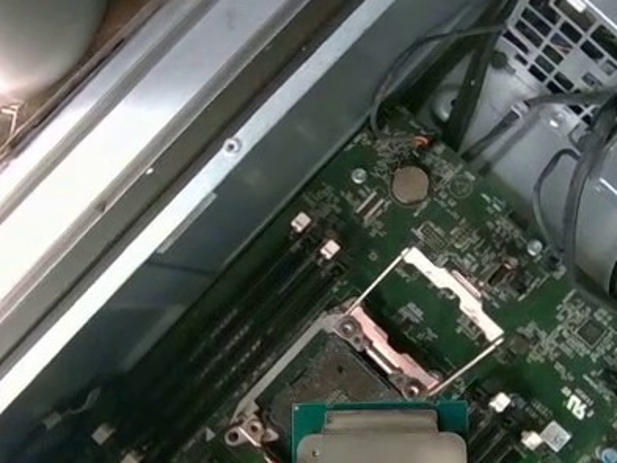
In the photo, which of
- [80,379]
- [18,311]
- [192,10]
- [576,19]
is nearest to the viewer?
[18,311]

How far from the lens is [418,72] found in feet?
1.128

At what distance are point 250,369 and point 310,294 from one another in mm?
51

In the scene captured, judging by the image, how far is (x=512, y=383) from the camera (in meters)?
0.317

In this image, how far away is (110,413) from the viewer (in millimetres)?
330

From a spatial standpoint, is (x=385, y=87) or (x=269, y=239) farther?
(x=269, y=239)

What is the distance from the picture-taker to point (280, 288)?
0.331 metres

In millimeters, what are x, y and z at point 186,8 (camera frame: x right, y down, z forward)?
(-72, -131, 378)

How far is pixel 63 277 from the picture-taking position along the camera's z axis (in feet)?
0.615

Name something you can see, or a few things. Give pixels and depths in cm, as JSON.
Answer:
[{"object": "cpu cover", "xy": [434, 302], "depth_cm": 32.5}]

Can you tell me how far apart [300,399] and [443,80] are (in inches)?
7.60

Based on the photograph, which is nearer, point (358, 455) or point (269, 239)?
point (358, 455)

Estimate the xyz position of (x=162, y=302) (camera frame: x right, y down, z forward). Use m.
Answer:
(-0.068, 0.033, 0.295)

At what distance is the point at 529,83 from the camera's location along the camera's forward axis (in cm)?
34.8

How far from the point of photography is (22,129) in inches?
14.50

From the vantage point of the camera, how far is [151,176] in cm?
19.0

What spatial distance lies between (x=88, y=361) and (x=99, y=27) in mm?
199

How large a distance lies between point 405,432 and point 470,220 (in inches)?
7.46
